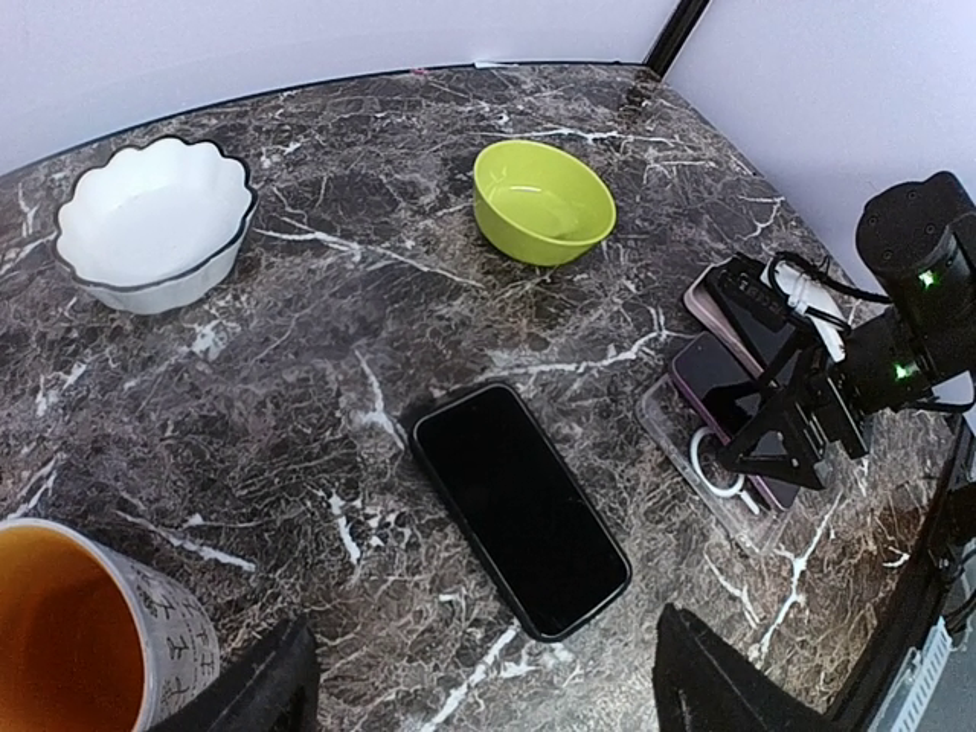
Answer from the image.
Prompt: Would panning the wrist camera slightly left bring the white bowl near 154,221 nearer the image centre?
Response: Yes.

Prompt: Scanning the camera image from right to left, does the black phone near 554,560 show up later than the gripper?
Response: No.

